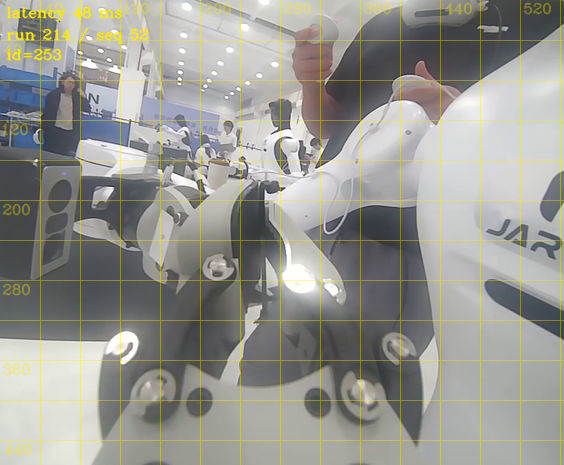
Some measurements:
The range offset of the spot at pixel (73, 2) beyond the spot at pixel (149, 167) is 4116 mm.
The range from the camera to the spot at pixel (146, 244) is 213 mm.
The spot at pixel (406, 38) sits 632 mm from the camera.
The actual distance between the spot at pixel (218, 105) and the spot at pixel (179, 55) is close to 1685 mm.
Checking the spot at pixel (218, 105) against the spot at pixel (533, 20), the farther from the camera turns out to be the spot at pixel (218, 105).
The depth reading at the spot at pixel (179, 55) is 6651 mm.
